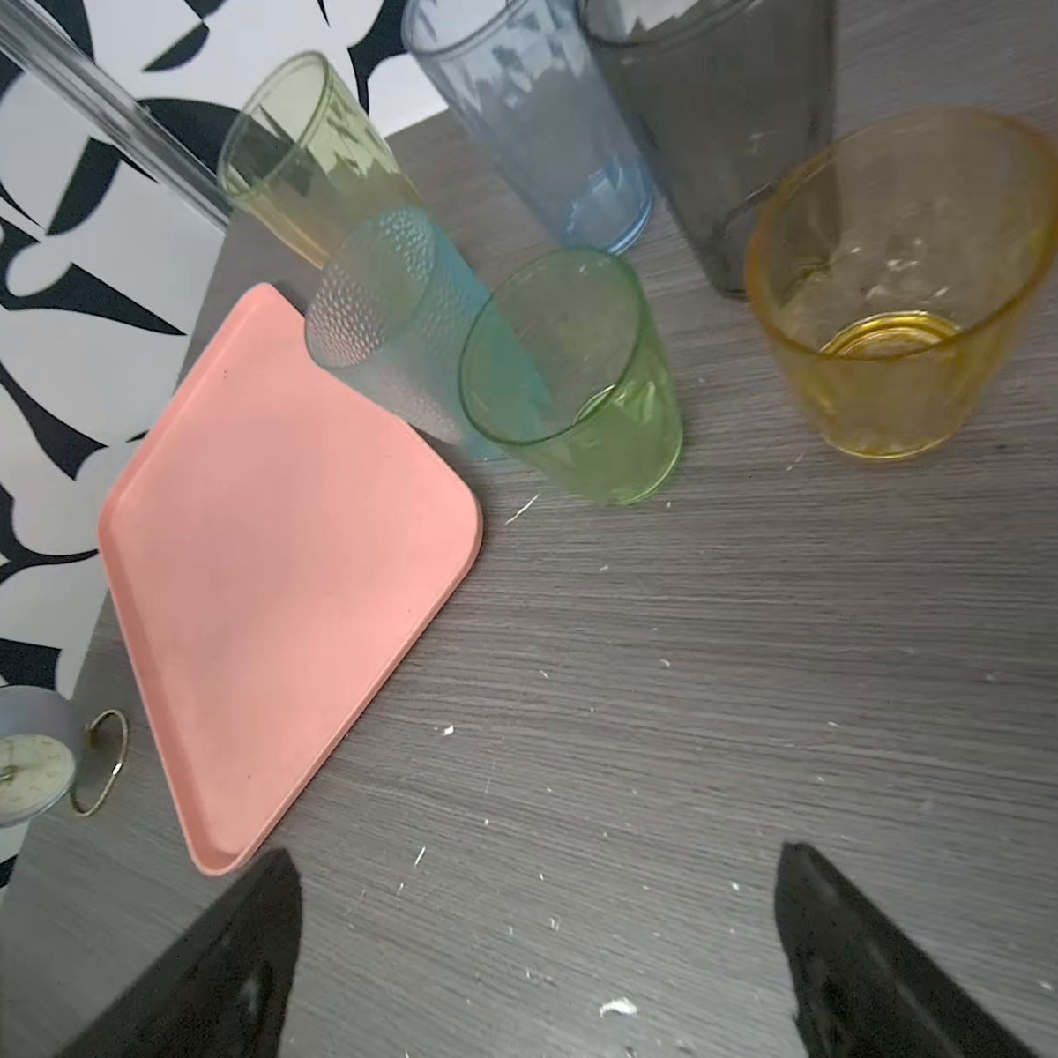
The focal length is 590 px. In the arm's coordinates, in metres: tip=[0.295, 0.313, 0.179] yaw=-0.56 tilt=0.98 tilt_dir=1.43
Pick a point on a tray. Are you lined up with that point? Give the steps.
Tray: at (290, 531)
Going straight down, the gripper lands at: (757, 826)
Gap right in the image ≈ -0.297 m
Gap up in the image ≈ 0.177 m
Image right, in the arm's axes = (cos(yaw), sin(yaw)) = (cos(-0.56), sin(-0.56)) = (0.847, -0.531)
Image up, in the arm's axes = (-sin(yaw), cos(yaw)) = (0.531, 0.847)
Move = gap right · image right + gap up · image up = -0.297 · (0.847, -0.531) + 0.177 · (0.531, 0.847) = (-0.158, 0.308) m
Target = tip + move = (0.295, 0.313) + (-0.158, 0.308) = (0.137, 0.621) m
Distance to move = √((-0.158)² + 0.308²) = 0.346 m
Lined up (within 0.02 m)? 0.346 ≥ 0.02, so no
